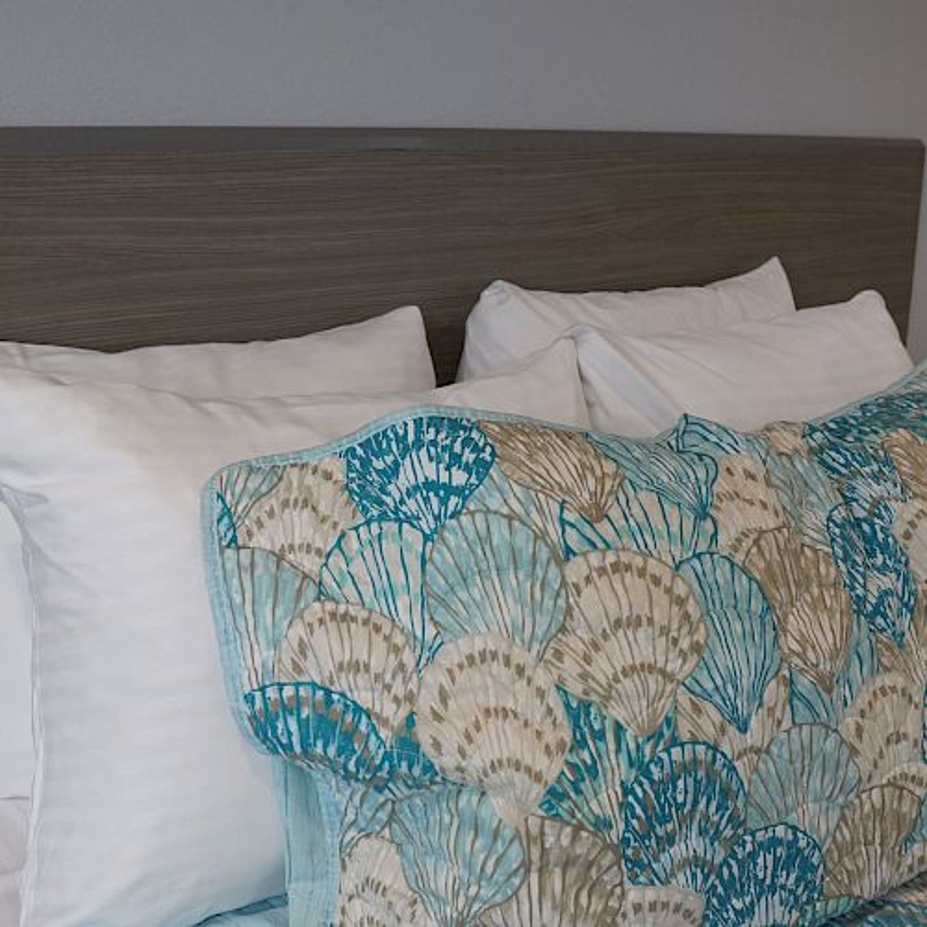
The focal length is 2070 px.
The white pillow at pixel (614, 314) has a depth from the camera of 3.2 meters.
